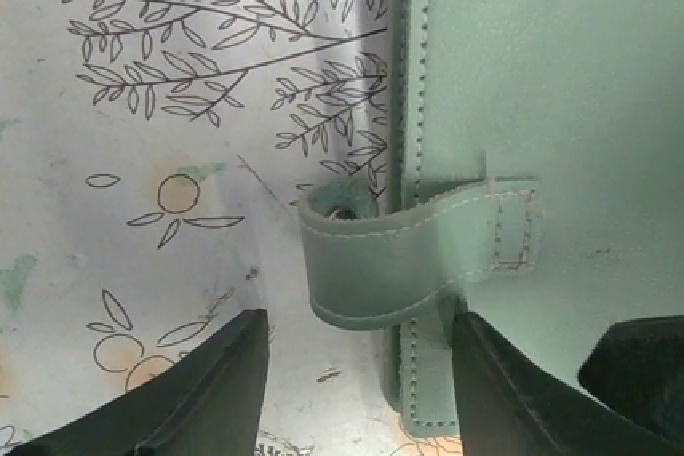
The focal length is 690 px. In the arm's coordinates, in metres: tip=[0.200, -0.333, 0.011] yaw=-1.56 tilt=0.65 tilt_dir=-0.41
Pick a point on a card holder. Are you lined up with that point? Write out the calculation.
Card holder: pixel (577, 69)
Going straight down, the gripper lands at: (350, 309)
Error right in the image ≈ 0.042 m
Error up in the image ≈ 0.054 m
Image right, in the arm's axes = (cos(yaw), sin(yaw)) = (cos(-1.56), sin(-1.56)) = (0.011, -1.000)
Image up, in the arm's axes = (-sin(yaw), cos(yaw)) = (1.000, 0.011)
Move = error right × image right + error up × image up = 0.042 × (0.011, -1.000) + 0.054 × (1.000, 0.011) = (0.054, -0.041) m
Target = tip + move = (0.200, -0.333) + (0.054, -0.041) = (0.254, -0.374) m
Distance to move = √(0.054² + (-0.041)²) = 0.068 m
Lined up (within 0.02 m)? 0.068 ≥ 0.02, so no
